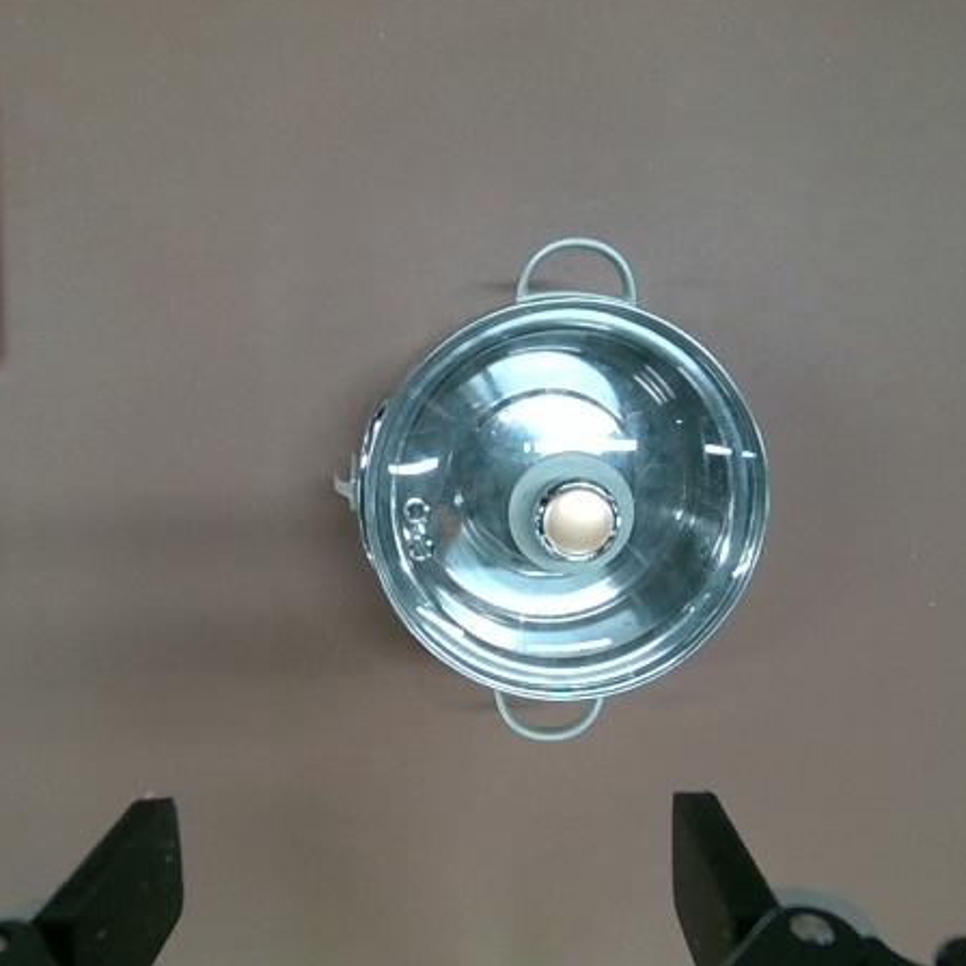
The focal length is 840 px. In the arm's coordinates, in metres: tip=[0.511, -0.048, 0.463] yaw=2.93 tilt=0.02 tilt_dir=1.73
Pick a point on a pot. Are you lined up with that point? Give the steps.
Pot: at (555, 490)
Where the gripper would land: (456, 512)
Gap right in the image ≈ 0.055 m
Gap up in the image ≈ 0.028 m
Image right, in the arm's axes = (cos(yaw), sin(yaw)) = (cos(2.93), sin(2.93)) = (-0.978, 0.210)
Image up, in the arm's axes = (-sin(yaw), cos(yaw)) = (-0.210, -0.978)
Move = gap right · image right + gap up · image up = 0.055 · (-0.978, 0.210) + 0.028 · (-0.210, -0.978) = (-0.060, -0.016) m
Target = tip + move = (0.511, -0.048) + (-0.060, -0.016) = (0.451, -0.064) m
Length of the move = √((-0.060)² + (-0.016)²) = 0.062 m
Lined up (within 0.02 m)? 0.062 ≥ 0.02, so no
